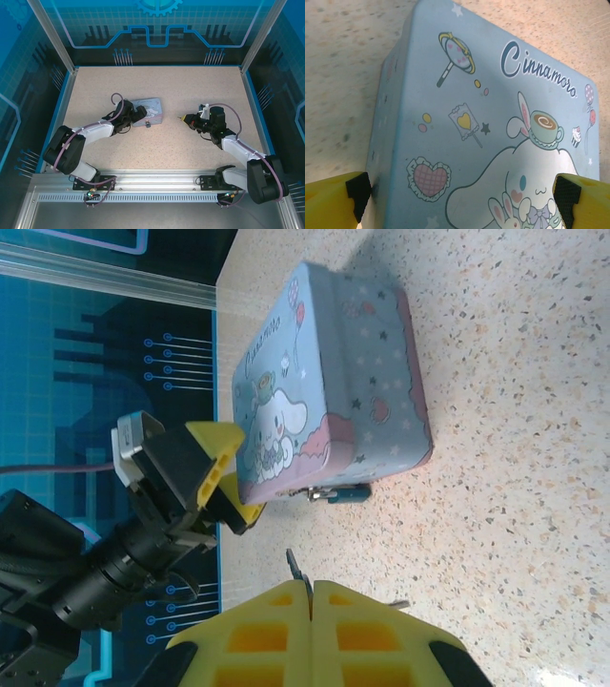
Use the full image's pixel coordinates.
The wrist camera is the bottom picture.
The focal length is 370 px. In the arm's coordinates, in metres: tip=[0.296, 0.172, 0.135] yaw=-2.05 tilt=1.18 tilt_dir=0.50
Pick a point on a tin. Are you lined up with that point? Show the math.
Tin: at (325, 372)
Where the gripper would land if it went straight down: (596, 557)
Offset right in the picture ≈ -0.080 m
Offset up in the picture ≈ 0.089 m
Picture right, in the arm's axes = (cos(yaw), sin(yaw)) = (cos(-2.05), sin(-2.05)) = (-0.461, -0.887)
Picture up, in the arm's axes = (-sin(yaw), cos(yaw)) = (0.887, -0.461)
Move = offset right × picture right + offset up × picture up = -0.080 × (-0.461, -0.887) + 0.089 × (0.887, -0.461) = (0.116, 0.030) m
New position = tip + move = (0.296, 0.172) + (0.116, 0.030) = (0.412, 0.202) m
Distance to move = √(0.116² + 0.030²) = 0.120 m
Lined up (within 0.02 m)? 0.120 ≥ 0.02, so no
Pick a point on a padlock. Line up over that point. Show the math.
Padlock: at (340, 494)
Where the gripper would land if it went straight down: (596, 557)
Offset right in the picture ≈ -0.152 m
Offset up in the picture ≈ 0.027 m
Picture right, in the arm's axes = (cos(yaw), sin(yaw)) = (cos(-2.05), sin(-2.05)) = (-0.461, -0.887)
Picture up, in the arm's axes = (-sin(yaw), cos(yaw)) = (0.887, -0.461)
Move = offset right × picture right + offset up × picture up = -0.152 × (-0.461, -0.887) + 0.027 × (0.887, -0.461) = (0.094, 0.122) m
New position = tip + move = (0.296, 0.172) + (0.094, 0.122) = (0.390, 0.294) m
Distance to move = √(0.094² + 0.122²) = 0.154 m
Lined up to begin with (within 0.02 m)? 0.154 ≥ 0.02, so no
